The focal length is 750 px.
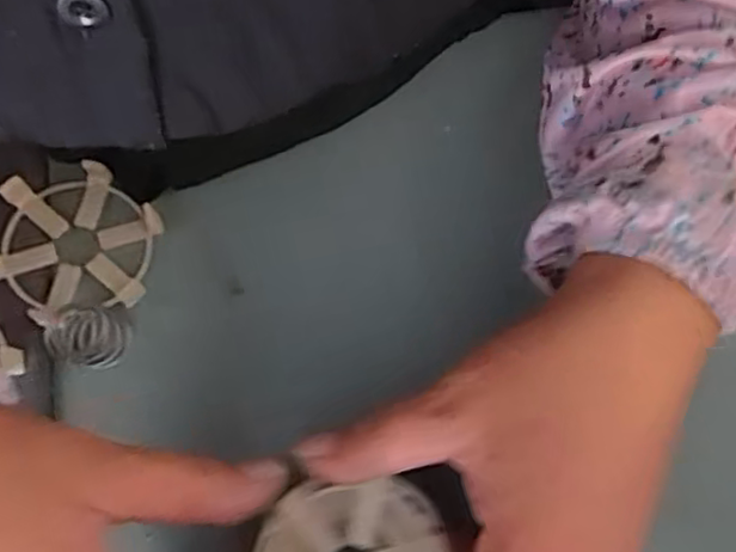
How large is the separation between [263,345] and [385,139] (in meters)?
0.101

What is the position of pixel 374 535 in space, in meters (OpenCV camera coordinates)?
(0.004, 0.087, 0.258)

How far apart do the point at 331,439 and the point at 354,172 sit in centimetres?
11.6

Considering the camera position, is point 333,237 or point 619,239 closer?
point 619,239

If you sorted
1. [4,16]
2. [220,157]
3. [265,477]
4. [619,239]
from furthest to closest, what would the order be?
[220,157] → [265,477] → [619,239] → [4,16]

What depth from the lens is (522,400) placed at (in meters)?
0.218

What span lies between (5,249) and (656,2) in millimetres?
264

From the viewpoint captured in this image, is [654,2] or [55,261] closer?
[654,2]

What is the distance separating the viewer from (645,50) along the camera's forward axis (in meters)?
0.247

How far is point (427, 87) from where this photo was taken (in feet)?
1.065

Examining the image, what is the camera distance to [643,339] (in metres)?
0.218

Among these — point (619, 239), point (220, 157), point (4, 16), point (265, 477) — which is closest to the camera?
point (4, 16)

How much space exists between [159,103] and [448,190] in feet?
0.438

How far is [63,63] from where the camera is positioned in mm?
210

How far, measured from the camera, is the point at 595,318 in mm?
218

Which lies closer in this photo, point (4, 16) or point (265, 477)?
point (4, 16)

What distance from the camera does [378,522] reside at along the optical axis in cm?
25.8

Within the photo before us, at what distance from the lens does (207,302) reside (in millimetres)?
309

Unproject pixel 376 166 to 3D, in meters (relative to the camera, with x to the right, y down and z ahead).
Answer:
(0.005, -0.047, 0.320)

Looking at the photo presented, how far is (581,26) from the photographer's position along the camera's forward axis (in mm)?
305

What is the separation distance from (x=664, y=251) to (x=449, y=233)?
10.6 centimetres

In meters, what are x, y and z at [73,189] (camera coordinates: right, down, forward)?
(-0.118, -0.036, 0.318)

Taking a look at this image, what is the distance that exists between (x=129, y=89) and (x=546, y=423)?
153 millimetres
